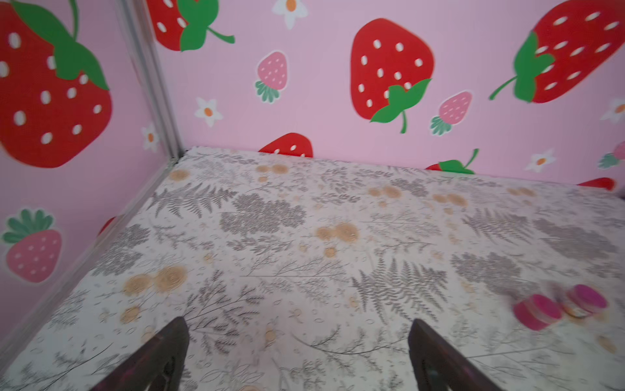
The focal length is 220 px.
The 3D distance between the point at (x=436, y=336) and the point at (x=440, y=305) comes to 27.0 cm.
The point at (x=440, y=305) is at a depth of 29.6 cm.
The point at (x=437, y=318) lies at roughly 28.3 cm from the camera.
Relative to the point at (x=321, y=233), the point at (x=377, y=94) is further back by 9.6 cm.
